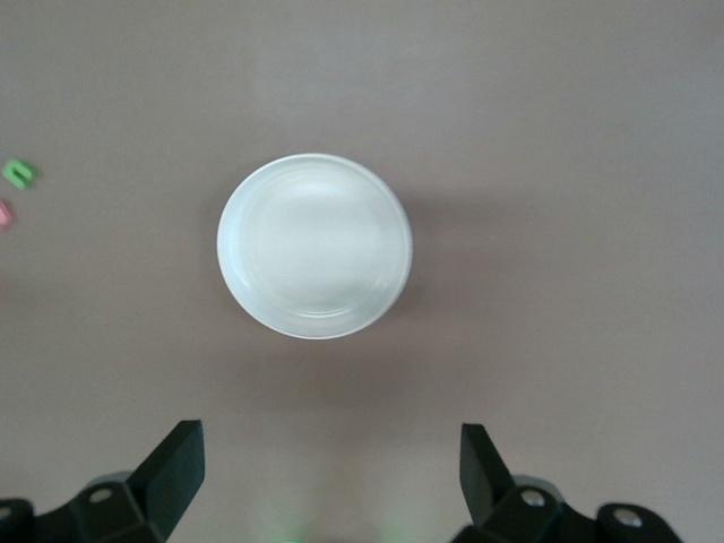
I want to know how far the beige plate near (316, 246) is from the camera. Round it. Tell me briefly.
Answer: The depth is 47 cm.
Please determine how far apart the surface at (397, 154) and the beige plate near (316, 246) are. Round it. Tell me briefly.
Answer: I'd say 13 cm.
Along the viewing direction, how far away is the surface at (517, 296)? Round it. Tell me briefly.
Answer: Somewhere near 49 cm.
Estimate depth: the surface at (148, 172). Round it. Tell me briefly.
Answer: The camera is 45 cm from the surface at (148, 172).
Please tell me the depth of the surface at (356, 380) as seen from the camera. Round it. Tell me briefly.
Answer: Its depth is about 53 cm.
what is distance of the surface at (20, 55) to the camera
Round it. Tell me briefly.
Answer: Roughly 42 cm.
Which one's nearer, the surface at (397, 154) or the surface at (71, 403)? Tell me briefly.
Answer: The surface at (397, 154).
